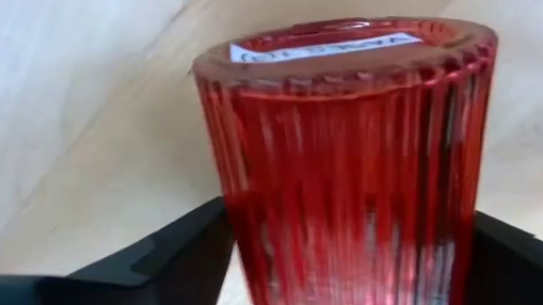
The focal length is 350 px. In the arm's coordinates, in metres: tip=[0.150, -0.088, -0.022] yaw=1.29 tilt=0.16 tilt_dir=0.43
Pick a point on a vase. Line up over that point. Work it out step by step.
Vase: at (351, 164)
Spot straight below the gripper: (327, 206)
Error right in the picture ~ -0.004 m
Error up in the picture ~ 0.035 m
Picture right, in the arm's axes = (cos(yaw), sin(yaw)) = (cos(1.29), sin(1.29)) = (0.277, 0.961)
Picture up, in the arm's axes = (-sin(yaw), cos(yaw)) = (-0.961, 0.277)
Move = error right * picture right + error up * picture up = -0.004 * (0.277, 0.961) + 0.035 * (-0.961, 0.277) = (-0.035, 0.006) m
Goal = tip + move = (0.150, -0.088) + (-0.035, 0.006) = (0.115, -0.082) m
Length of the move = sqrt((-0.035)**2 + 0.006**2) = 0.036 m
Lined up to begin with (within 0.02 m)? 0.036 >= 0.02, so no
